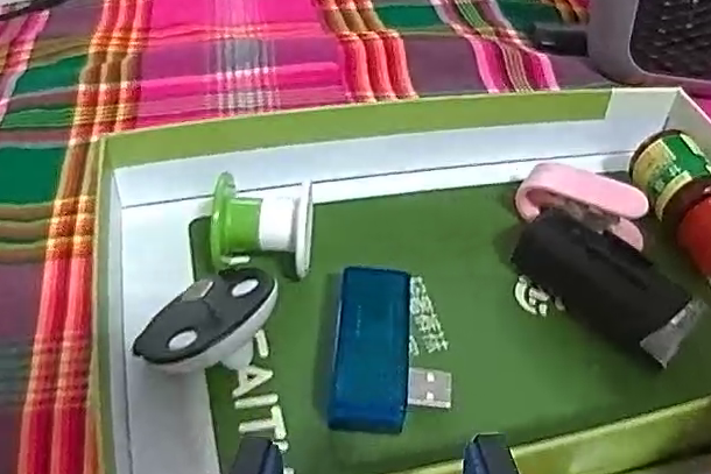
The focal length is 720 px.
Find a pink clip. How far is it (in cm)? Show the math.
Location: (604, 203)
Endpoints: (520, 185), (640, 218)
Span in the image = sqrt((640 - 520)**2 + (218 - 185)**2) = 124 px
True span ~ 4.5 cm
Depth = focal length * true span / span in the image = 720 * 4.5 / 124 = 26.1 cm
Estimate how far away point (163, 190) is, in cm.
25.8
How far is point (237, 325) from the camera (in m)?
0.194
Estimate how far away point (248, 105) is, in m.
0.312
